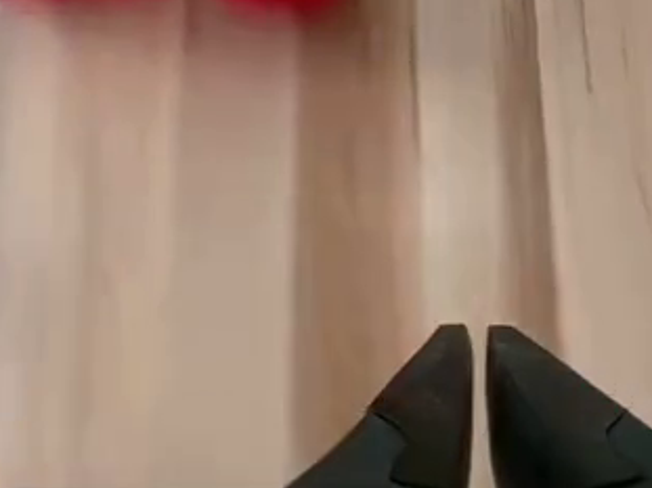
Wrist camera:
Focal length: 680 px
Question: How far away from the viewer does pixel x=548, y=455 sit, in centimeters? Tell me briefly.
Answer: Along the camera's viewing axis, pixel x=548, y=455 is 7 cm out.

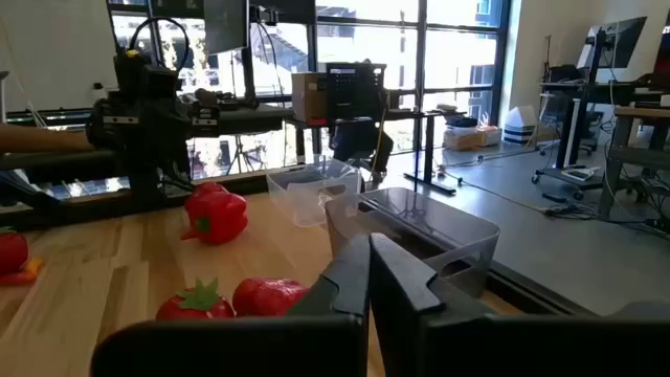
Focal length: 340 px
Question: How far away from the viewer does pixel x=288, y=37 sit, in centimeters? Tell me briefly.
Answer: Along the camera's viewing axis, pixel x=288, y=37 is 318 cm out.

